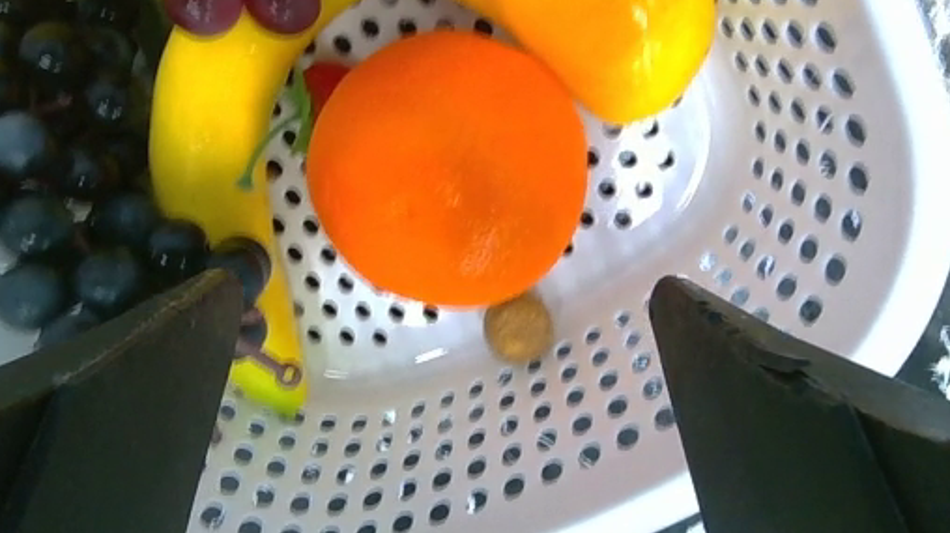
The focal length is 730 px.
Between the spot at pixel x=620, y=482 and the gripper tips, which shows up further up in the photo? In the photo, the gripper tips appear further up.
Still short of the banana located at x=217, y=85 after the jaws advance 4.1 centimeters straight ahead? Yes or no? yes
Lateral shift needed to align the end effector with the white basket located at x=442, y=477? My estimate is 0.2 centimeters to the left.
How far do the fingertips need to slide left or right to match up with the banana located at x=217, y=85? Best guess: 6.5 centimeters to the left.
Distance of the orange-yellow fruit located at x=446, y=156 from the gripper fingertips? About 4.6 centimeters straight-line.
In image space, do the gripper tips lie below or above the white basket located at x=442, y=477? The gripper tips appear above the white basket located at x=442, y=477 in the 2D image.
